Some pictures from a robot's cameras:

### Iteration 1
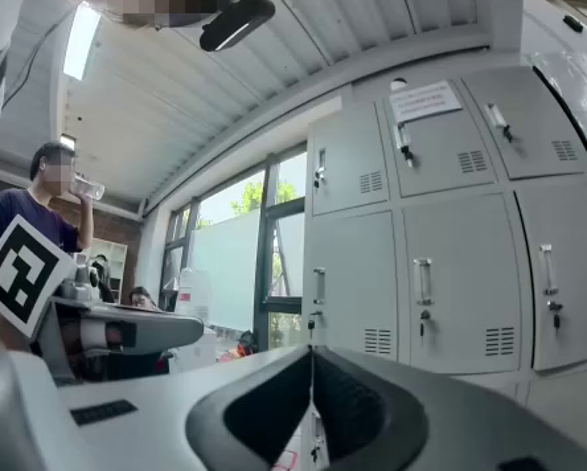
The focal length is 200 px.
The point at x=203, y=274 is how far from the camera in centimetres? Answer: 151 centimeters

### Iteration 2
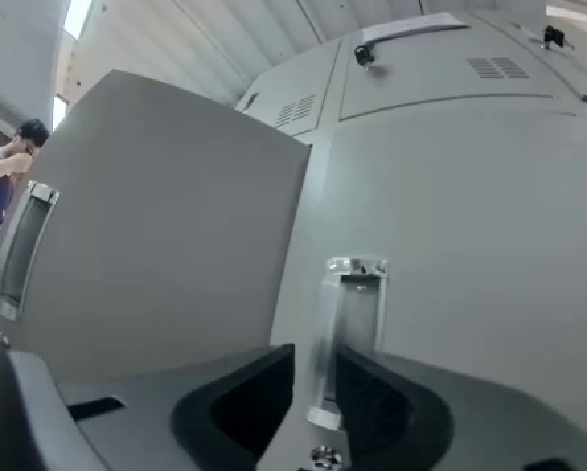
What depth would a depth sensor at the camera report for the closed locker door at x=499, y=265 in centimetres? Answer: 8 centimeters
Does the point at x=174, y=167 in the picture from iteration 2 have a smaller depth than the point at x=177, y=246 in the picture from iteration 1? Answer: yes
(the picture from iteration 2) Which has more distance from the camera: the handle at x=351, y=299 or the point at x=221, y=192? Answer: the point at x=221, y=192
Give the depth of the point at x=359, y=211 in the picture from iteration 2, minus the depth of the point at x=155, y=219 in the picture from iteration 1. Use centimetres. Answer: -335 centimeters
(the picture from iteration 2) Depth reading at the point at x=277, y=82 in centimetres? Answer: 42 centimeters
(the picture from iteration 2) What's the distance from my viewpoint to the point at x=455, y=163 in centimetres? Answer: 12 centimeters
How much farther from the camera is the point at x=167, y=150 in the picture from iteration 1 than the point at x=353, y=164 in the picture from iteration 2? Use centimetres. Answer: 229 centimeters
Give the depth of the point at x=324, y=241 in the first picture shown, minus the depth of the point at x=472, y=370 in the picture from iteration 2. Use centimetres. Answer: 54 centimeters
